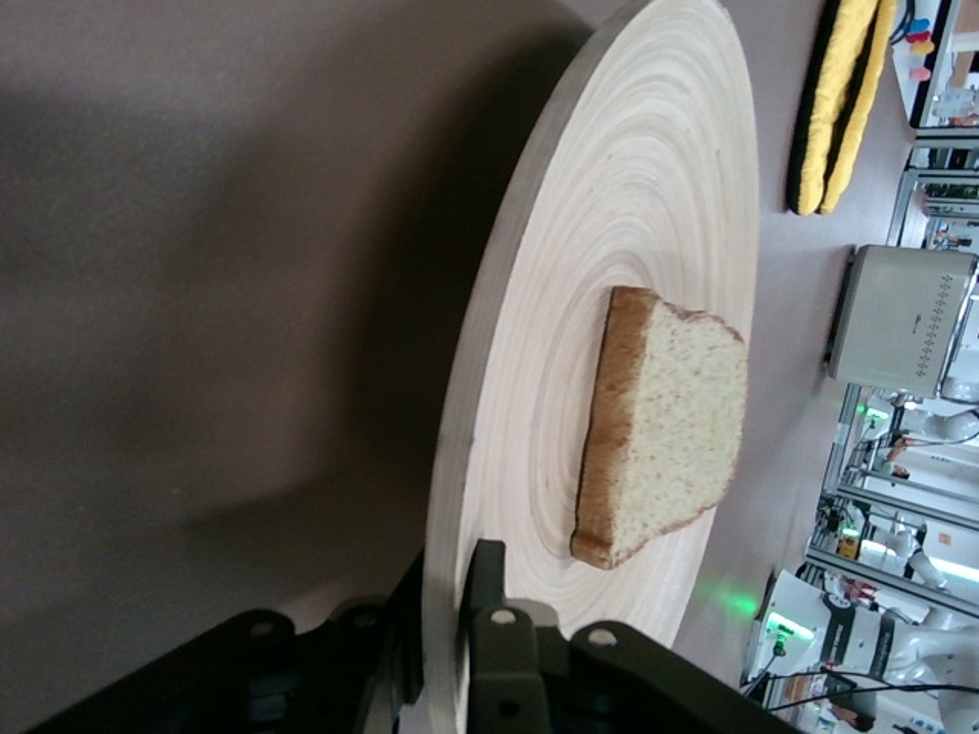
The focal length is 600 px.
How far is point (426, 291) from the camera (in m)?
0.178
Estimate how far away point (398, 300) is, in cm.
17.0
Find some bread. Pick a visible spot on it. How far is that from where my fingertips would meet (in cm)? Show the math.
Where the fingertips would meet: pixel (457, 597), depth ≈ 16.4 cm
Bread: pixel (670, 383), depth ≈ 26.5 cm
Forward = object depth - fingertip depth = 26.5 - 16.4 = 10.1 cm
Right of the fingertips ≈ 8.9 cm
Down from the fingertips ≈ -5.8 cm
Distance = √(forward² + right² + down²) = √(10.1² + 8.9² + (-5.8)²) = 14.7 cm
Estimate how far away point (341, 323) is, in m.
0.156
